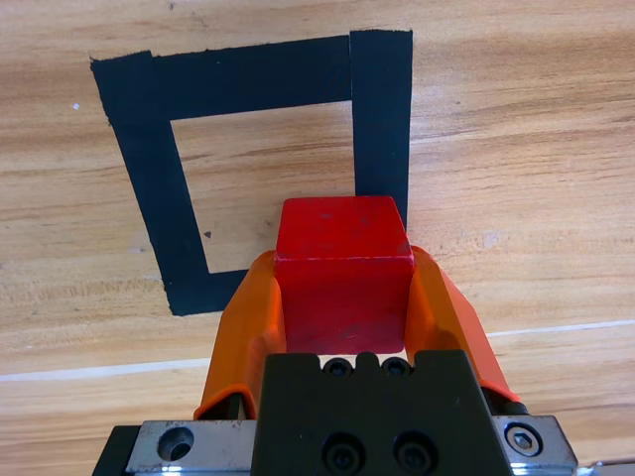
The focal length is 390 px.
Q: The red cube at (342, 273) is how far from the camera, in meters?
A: ~0.110 m
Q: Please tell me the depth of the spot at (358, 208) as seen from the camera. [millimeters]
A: ~131 mm
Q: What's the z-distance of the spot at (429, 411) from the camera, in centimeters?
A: ~6.7 cm
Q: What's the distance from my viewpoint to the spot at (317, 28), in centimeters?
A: ~12.0 cm
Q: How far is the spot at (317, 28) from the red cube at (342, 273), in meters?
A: ~0.076 m
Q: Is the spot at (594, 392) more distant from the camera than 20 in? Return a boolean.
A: false
